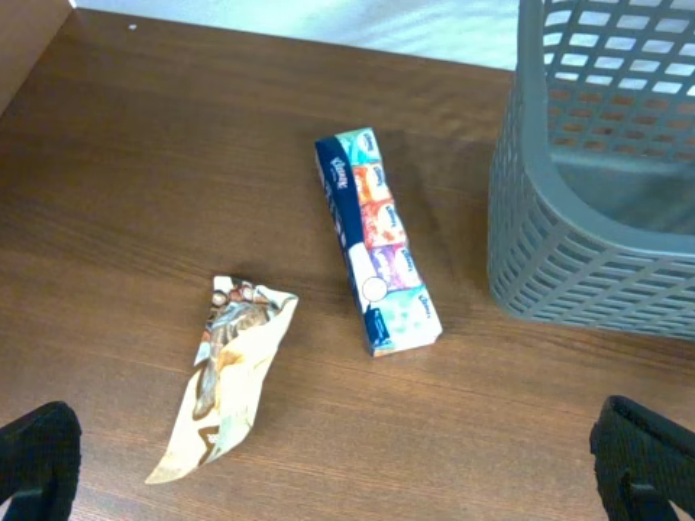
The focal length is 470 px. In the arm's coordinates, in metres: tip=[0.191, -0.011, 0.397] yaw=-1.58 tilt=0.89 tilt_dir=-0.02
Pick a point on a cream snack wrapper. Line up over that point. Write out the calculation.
Cream snack wrapper: at (249, 310)
Going straight down, the gripper lands at: (349, 469)
Gap right in the image ≈ -0.103 m
Gap up in the image ≈ 0.146 m
Image right, in the arm's axes = (cos(yaw), sin(yaw)) = (cos(-1.58), sin(-1.58)) = (-0.009, -1.000)
Image up, in the arm's axes = (-sin(yaw), cos(yaw)) = (1.000, -0.009)
Move = gap right × image right + gap up × image up = -0.103 × (-0.009, -1.000) + 0.146 × (1.000, -0.009) = (0.147, 0.102) m
New position = tip + move = (0.191, -0.011) + (0.147, 0.102) = (0.338, 0.091) m
Length of the move = √(0.147² + 0.102²) = 0.179 m
Lined up to begin with (within 0.02 m)? 0.179 ≥ 0.02, so no
